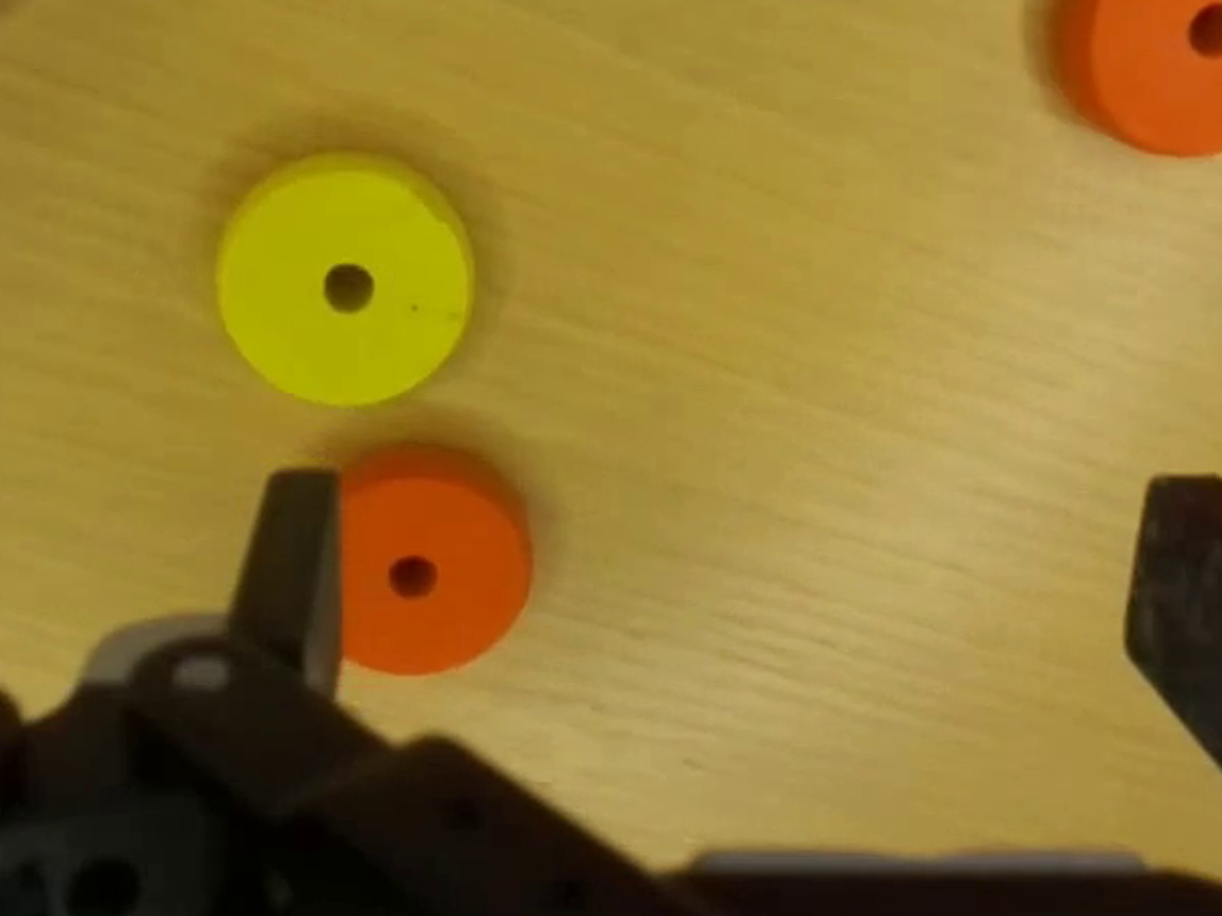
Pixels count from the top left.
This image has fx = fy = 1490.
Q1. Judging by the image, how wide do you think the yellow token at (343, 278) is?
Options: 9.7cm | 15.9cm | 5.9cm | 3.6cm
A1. 3.6cm

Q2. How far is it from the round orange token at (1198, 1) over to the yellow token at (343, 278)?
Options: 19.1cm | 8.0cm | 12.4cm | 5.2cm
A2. 12.4cm

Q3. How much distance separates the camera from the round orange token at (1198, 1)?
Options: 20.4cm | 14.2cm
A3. 20.4cm

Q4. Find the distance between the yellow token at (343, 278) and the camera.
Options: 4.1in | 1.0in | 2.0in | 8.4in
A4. 8.4in

